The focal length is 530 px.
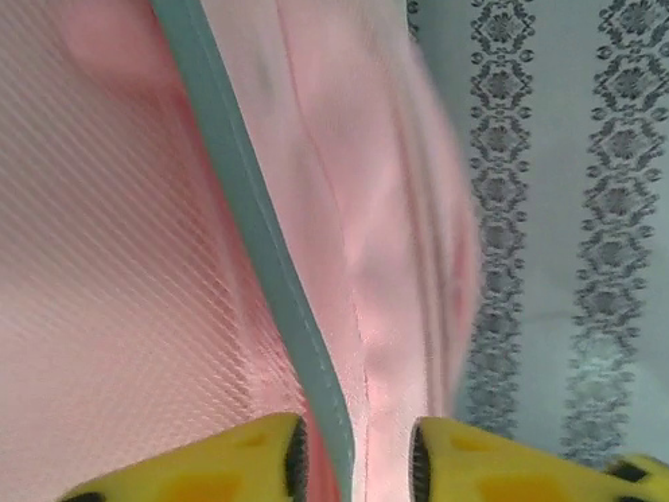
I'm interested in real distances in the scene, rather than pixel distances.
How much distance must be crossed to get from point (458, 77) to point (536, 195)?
16.3 centimetres

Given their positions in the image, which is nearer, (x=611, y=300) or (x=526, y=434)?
(x=611, y=300)

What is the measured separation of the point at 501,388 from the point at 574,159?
325 mm

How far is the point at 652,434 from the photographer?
23.73 inches

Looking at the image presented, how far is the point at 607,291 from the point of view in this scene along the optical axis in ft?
1.904

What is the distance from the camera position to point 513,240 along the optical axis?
2.061 feet

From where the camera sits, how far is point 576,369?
634 mm

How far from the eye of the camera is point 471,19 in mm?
572

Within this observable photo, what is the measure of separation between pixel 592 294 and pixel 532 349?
11.2 cm

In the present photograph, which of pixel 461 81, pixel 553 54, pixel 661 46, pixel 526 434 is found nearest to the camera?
pixel 661 46

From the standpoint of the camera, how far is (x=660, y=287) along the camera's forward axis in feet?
1.787

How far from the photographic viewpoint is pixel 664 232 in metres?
0.526

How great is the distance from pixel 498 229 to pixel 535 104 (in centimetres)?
15.3

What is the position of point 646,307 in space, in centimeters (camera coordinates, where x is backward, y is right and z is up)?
(-56.0, 34.0, -6.2)

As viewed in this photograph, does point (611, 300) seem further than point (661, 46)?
Yes

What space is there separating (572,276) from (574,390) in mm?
153

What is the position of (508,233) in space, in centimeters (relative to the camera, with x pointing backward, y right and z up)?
(-63.0, 20.9, 2.1)

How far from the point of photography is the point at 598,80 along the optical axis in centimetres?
51.7

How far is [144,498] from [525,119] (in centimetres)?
58.5

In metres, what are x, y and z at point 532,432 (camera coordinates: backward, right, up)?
(-0.705, 0.268, -0.246)

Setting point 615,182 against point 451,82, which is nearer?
point 615,182

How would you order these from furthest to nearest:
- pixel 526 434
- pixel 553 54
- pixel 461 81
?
pixel 526 434
pixel 461 81
pixel 553 54

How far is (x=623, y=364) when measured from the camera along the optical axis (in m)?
0.597
